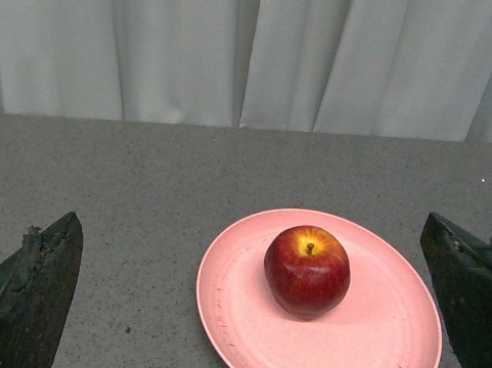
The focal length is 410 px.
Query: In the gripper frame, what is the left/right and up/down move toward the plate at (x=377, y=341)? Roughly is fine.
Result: right 14 centimeters, down 27 centimeters
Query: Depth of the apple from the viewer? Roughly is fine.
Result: 36 centimeters
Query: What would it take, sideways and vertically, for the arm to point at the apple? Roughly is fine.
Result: right 7 centimeters, down 20 centimeters
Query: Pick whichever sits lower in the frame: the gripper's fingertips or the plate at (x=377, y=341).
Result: the plate at (x=377, y=341)
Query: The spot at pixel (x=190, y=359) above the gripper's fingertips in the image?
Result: no
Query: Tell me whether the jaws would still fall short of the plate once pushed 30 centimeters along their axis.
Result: no
